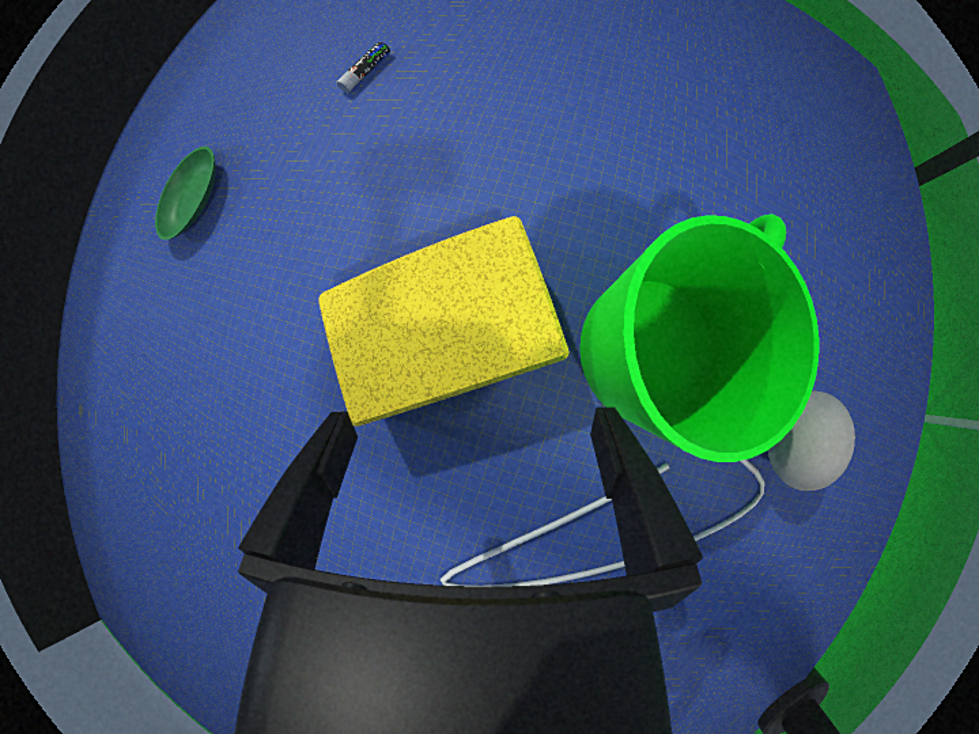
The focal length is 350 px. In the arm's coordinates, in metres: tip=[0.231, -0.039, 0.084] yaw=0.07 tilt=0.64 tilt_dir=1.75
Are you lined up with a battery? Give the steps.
Battery: at (362, 67)
Going straight down, the gripper lands at: (493, 401)
Error right in the image ≈ -0.092 m
Error up in the image ≈ 0.247 m
Image right, in the arm's axes = (cos(yaw), sin(yaw)) = (cos(0.07), sin(0.07)) = (0.998, 0.070)
Image up, in the arm's axes = (-sin(yaw), cos(yaw)) = (-0.070, 0.998)
Move = error right × image right + error up × image up = -0.092 × (0.998, 0.070) + 0.247 × (-0.070, 0.998) = (-0.109, 0.240) m
New position = tip + move = (0.231, -0.039) + (-0.109, 0.240) = (0.122, 0.201) m
Distance to move = √((-0.109)² + 0.240²) = 0.264 m
Lined up (within 0.02 m)? 0.264 ≥ 0.02, so no
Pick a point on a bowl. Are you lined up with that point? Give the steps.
Bowl: at (185, 193)
Going straight down, the gripper lands at: (493, 401)
Error right in the image ≈ -0.286 m
Error up in the image ≈ 0.188 m
Image right, in the arm's axes = (cos(yaw), sin(yaw)) = (cos(0.07), sin(0.07)) = (0.998, 0.070)
Image up, in the arm's axes = (-sin(yaw), cos(yaw)) = (-0.070, 0.998)
Move = error right × image right + error up × image up = -0.286 × (0.998, 0.070) + 0.188 × (-0.070, 0.998) = (-0.299, 0.168) m
New position = tip + move = (0.231, -0.039) + (-0.299, 0.168) = (-0.068, 0.129) m
Distance to move = √((-0.299)² + 0.168²) = 0.343 m
Lined up (within 0.02 m)? 0.343 ≥ 0.02, so no
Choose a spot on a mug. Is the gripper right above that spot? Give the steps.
Mug: at (707, 339)
Going straight down, the gripper lands at: (493, 401)
Error right in the image ≈ 0.120 m
Error up in the image ≈ 0.031 m
Image right, in the arm's axes = (cos(yaw), sin(yaw)) = (cos(0.07), sin(0.07)) = (0.998, 0.070)
Image up, in the arm's axes = (-sin(yaw), cos(yaw)) = (-0.070, 0.998)
Move = error right × image right + error up × image up = 0.120 × (0.998, 0.070) + 0.031 × (-0.070, 0.998) = (0.118, 0.039) m
New position = tip + move = (0.231, -0.039) + (0.118, 0.039) = (0.349, 0.000) m
Distance to move = √(0.118² + 0.039²) = 0.124 m
Lined up (within 0.02 m)? 0.124 ≥ 0.02, so no
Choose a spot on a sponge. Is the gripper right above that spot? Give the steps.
Sponge: at (441, 322)
Going straight down, the gripper lands at: (493, 401)
Error right in the image ≈ -0.017 m
Error up in the image ≈ 0.037 m
Image right, in the arm's axes = (cos(yaw), sin(yaw)) = (cos(0.07), sin(0.07)) = (0.998, 0.070)
Image up, in the arm's axes = (-sin(yaw), cos(yaw)) = (-0.070, 0.998)
Move = error right × image right + error up × image up = -0.017 × (0.998, 0.070) + 0.037 × (-0.070, 0.998) = (-0.020, 0.036) m
New position = tip + move = (0.231, -0.039) + (-0.020, 0.036) = (0.211, -0.003) m
Distance to move = √((-0.020)² + 0.036²) = 0.041 m
Lined up (within 0.02 m)? 0.041 ≥ 0.02, so no
